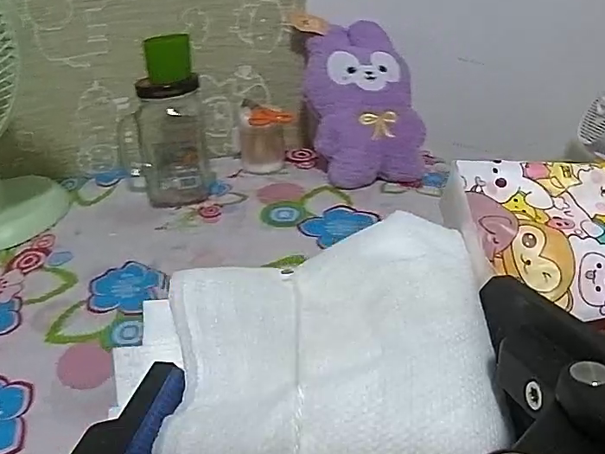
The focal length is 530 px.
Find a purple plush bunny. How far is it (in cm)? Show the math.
Location: (372, 133)
Endpoints: (316, 114), (410, 97)
Apparent span = sqrt((410 - 316)^2 + (114 - 97)^2) = 96 px
True span ≈ 11.5 cm
Depth = focal length * true span / apparent span = 530 * 11.5 / 96 = 63.5 cm
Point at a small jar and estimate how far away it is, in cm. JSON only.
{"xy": [262, 125], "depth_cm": 59.3}
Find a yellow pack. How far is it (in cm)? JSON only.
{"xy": [602, 239], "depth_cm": 12.6}
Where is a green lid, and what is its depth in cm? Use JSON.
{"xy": [166, 55], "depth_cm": 51.2}
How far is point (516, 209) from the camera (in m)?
0.130
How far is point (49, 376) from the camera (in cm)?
34.5
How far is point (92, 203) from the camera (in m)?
0.589
